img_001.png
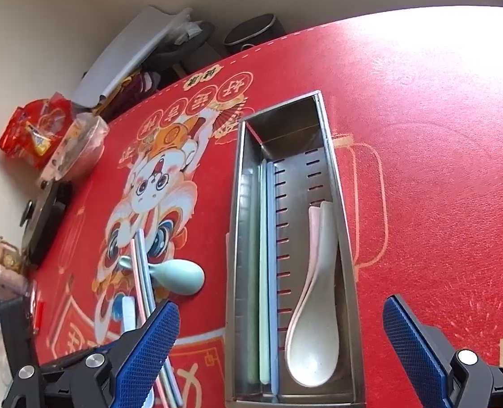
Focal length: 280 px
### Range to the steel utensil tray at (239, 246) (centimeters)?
Roughly 22.2 centimeters

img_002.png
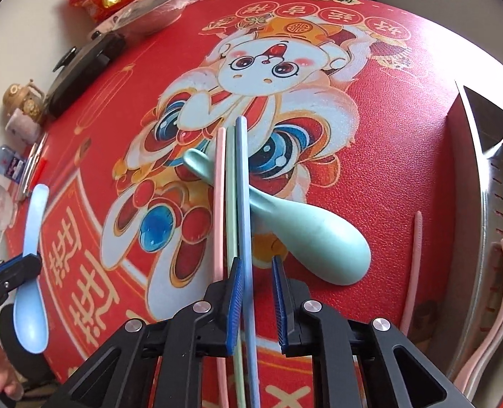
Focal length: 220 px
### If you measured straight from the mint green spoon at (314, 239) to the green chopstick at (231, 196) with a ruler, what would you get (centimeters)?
Roughly 5.9 centimeters

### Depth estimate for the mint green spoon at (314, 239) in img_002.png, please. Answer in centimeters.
Roughly 11.5 centimeters

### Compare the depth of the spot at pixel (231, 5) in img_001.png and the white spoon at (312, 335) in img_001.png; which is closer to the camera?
The white spoon at (312, 335) in img_001.png

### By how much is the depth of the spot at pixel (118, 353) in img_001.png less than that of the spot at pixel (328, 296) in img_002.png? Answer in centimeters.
4.3 centimeters

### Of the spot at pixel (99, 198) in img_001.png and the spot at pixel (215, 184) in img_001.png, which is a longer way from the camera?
The spot at pixel (99, 198) in img_001.png

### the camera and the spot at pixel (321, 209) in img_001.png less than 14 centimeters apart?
No

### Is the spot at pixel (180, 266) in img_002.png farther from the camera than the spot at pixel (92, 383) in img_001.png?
Yes

